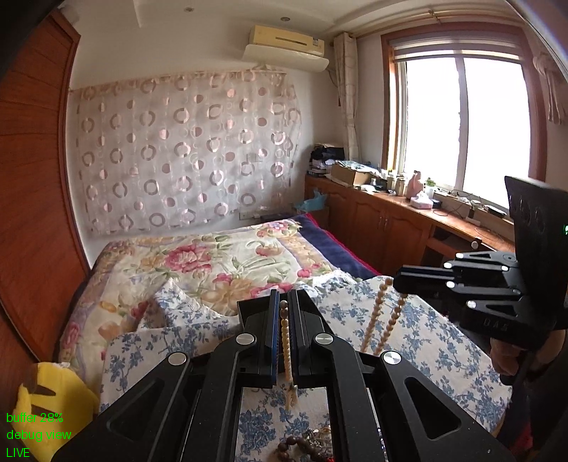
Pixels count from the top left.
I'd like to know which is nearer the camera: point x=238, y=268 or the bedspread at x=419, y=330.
bedspread at x=419, y=330
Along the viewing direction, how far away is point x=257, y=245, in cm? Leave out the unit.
129
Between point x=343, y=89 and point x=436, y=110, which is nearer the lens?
point x=436, y=110
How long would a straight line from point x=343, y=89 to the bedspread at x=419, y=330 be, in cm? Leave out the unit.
228
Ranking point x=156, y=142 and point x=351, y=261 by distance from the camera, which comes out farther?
point x=156, y=142
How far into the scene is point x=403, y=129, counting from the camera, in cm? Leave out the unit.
166
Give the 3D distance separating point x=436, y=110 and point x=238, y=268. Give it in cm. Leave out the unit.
202
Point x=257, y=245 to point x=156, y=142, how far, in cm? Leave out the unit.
137
